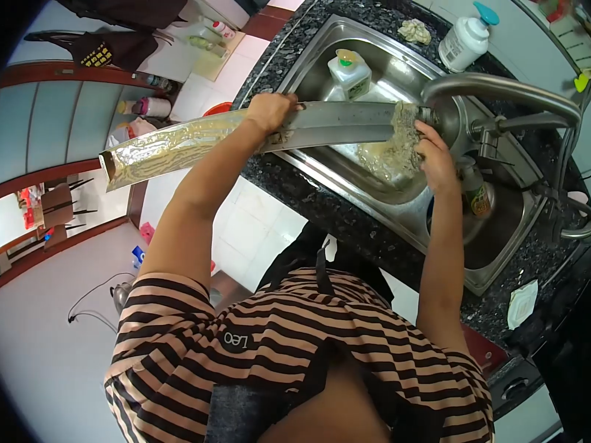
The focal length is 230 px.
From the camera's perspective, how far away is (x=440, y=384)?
0.148 metres

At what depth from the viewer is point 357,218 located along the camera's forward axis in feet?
1.691

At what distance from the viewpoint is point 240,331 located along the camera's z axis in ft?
0.694

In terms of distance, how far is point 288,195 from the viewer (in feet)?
1.772

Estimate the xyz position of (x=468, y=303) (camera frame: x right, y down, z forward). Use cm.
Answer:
(49.5, 23.9, 48.4)

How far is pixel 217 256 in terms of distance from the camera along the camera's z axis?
1.686 metres

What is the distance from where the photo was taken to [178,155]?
46.1cm

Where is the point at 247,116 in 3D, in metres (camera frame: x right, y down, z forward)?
(-0.099, -0.211, 0.414)

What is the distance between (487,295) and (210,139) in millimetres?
852

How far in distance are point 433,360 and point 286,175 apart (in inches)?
18.42

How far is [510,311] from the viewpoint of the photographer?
41.5cm

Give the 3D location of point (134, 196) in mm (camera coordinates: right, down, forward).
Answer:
(-1606, -251, 1830)

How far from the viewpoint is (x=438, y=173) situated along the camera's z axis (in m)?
0.334

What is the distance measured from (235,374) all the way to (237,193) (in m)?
1.397

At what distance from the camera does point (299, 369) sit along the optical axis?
0.180 metres
